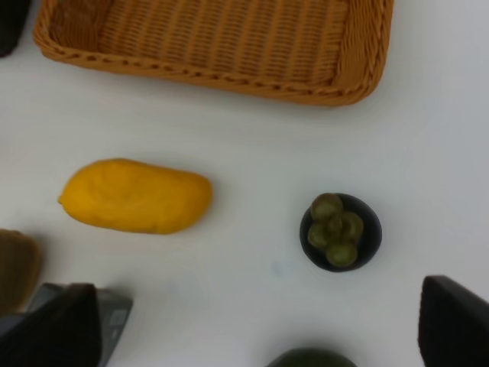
Operator: Please work out how wide the yellow mango is. Answer in cm. Format: JSON
Robot: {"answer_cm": 5.8}
Operator: From the camera's point of view, which is nearer: the yellow mango or the orange-tan basket? Format: JSON
Robot: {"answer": "yellow mango"}
Operator: How long is it, the yellow mango in cm? Format: JSON
Robot: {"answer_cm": 11.6}
